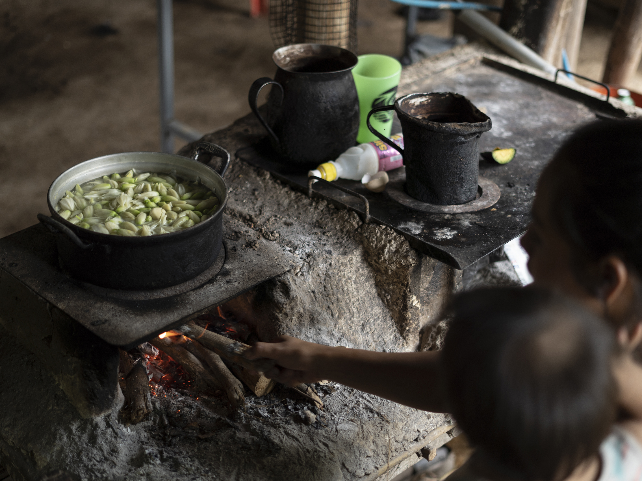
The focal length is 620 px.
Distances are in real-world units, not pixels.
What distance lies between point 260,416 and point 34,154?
135 inches

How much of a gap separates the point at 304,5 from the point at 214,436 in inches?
84.4

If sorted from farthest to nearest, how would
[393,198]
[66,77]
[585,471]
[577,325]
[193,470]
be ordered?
[66,77]
[393,198]
[193,470]
[585,471]
[577,325]

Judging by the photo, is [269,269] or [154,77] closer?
[269,269]

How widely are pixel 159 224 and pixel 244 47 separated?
192 inches

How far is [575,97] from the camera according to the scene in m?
2.69

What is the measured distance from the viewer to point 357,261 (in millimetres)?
1899

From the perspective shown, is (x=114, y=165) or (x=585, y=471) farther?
(x=114, y=165)

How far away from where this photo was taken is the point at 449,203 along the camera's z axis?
6.37 feet

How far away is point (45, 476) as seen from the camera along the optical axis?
1565mm

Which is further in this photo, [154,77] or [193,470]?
[154,77]

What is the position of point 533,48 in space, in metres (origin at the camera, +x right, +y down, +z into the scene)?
(1.14, -1.03, 3.30)

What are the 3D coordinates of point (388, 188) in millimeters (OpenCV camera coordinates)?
(225, -174, 2054)

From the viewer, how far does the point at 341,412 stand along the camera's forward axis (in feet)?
5.80

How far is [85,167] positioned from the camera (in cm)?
173

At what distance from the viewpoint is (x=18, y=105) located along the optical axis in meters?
4.95

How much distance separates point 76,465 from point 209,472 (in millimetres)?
326

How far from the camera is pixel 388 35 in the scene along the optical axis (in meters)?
6.43

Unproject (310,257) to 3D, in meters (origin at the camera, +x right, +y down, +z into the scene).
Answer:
(-0.03, 0.05, 1.84)

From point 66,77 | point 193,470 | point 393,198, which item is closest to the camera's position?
point 193,470

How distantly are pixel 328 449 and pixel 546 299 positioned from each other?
99 cm

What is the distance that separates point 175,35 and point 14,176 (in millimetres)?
2767

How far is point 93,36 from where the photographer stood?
241 inches
